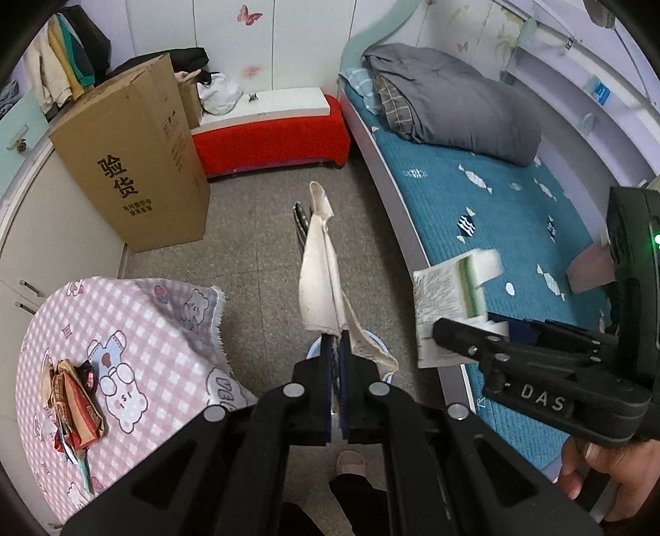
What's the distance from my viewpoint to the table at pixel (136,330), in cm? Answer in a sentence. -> Relative to the camera, the table at pixel (136,330) sits at a depth of 24.1cm.
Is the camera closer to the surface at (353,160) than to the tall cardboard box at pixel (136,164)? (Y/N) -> N.
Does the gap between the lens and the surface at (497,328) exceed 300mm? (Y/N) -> N.
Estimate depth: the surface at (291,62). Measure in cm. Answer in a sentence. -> From where the picture was taken, the surface at (291,62) is about 99.1cm away.
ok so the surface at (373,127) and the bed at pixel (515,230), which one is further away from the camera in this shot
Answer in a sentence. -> Between the surface at (373,127) and the bed at pixel (515,230), the more distant from the lens is the surface at (373,127).
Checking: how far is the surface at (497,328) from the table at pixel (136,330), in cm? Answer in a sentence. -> As the crow flies, the surface at (497,328) to the table at pixel (136,330) is 37.1cm.
